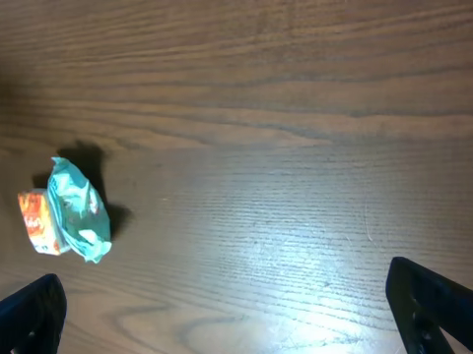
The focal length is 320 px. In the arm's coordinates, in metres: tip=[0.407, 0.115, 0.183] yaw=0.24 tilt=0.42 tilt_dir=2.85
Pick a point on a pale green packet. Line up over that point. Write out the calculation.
Pale green packet: pixel (77, 206)
Where the gripper would land: (299, 170)
Offset right in the image ~ -0.217 m
Offset up in the image ~ -0.049 m
Image right, in the arm's axes = (cos(yaw), sin(yaw)) = (cos(0.24), sin(0.24)) = (0.971, 0.238)
Image up, in the arm's axes = (-sin(yaw), cos(yaw)) = (-0.238, 0.971)
Move = offset right * image right + offset up * image up = -0.217 * (0.971, 0.238) + (-0.049) * (-0.238, 0.971) = (-0.199, -0.099) m
New position = tip + move = (0.407, 0.115) + (-0.199, -0.099) = (0.208, 0.016) m
Length of the move = sqrt((-0.199)**2 + (-0.099)**2) = 0.222 m
Lined up to begin with (within 0.02 m)? 0.222 >= 0.02, so no
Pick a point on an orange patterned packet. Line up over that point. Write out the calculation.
Orange patterned packet: pixel (48, 244)
Where the gripper would land: (299, 170)
Offset right in the image ~ -0.265 m
Offset up in the image ~ -0.101 m
Image right, in the arm's axes = (cos(yaw), sin(yaw)) = (cos(0.24), sin(0.24)) = (0.971, 0.238)
Image up, in the arm's axes = (-sin(yaw), cos(yaw)) = (-0.238, 0.971)
Move = offset right * image right + offset up * image up = -0.265 * (0.971, 0.238) + (-0.101) * (-0.238, 0.971) = (-0.233, -0.161) m
New position = tip + move = (0.407, 0.115) + (-0.233, -0.161) = (0.174, -0.046) m
Length of the move = sqrt((-0.233)**2 + (-0.161)**2) = 0.283 m
Lined up to begin with (within 0.02 m)? 0.283 >= 0.02, so no
